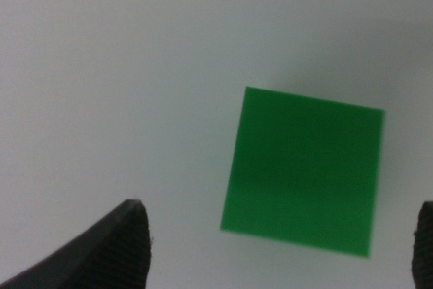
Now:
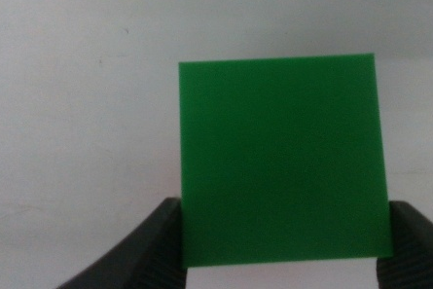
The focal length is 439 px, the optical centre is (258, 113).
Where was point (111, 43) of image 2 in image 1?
out of view
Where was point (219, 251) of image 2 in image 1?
moved
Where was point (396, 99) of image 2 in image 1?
out of view
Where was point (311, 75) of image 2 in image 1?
moved
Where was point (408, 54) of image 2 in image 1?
out of view
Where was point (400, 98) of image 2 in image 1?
out of view
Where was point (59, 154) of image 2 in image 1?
out of view
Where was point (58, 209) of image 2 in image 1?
out of view
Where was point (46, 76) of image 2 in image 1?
out of view
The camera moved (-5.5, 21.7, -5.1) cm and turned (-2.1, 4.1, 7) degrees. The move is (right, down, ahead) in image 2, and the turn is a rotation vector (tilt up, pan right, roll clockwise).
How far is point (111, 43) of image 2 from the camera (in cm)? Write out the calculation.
Same point in image 1: out of view, so can't triangulate
Depth by eye ≈ 21.9 cm
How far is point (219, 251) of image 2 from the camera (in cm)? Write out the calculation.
Same point in image 1: it moved, so can't triangulate
Depth by eye ≈ 10.5 cm
